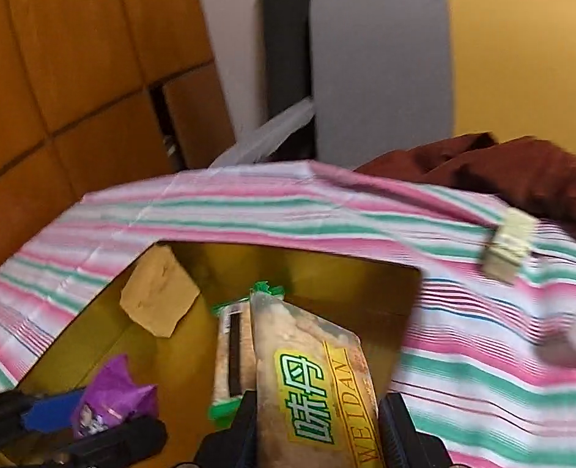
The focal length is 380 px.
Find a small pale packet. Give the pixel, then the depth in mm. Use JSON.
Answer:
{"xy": [510, 245], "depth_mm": 271}

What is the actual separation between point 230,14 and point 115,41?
18.79 inches

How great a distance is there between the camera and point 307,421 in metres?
0.096

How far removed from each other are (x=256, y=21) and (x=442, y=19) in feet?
2.304

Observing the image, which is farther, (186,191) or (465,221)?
(186,191)

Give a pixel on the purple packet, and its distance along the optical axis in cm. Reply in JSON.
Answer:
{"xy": [112, 395], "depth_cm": 14.8}

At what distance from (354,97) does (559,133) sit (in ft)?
1.694

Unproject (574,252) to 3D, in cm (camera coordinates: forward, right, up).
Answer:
(28.3, 27.0, -0.5)

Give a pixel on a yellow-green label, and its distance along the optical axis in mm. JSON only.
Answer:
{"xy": [323, 438], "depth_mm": 92}

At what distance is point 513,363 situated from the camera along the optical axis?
8.43 inches

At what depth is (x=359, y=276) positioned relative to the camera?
27.7 centimetres

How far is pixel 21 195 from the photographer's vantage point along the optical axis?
0.740m

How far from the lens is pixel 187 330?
0.322 m

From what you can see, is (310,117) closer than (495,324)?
No

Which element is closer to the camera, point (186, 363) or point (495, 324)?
point (495, 324)

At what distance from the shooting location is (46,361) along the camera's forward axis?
0.865 feet

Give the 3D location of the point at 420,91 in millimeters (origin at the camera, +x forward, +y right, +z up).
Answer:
(835, 310, 360)

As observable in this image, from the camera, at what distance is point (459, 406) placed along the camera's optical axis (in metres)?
0.197

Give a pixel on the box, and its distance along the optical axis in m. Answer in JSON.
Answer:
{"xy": [79, 358], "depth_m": 0.293}

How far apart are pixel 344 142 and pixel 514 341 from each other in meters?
0.826

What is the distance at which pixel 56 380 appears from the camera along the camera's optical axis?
0.270 metres
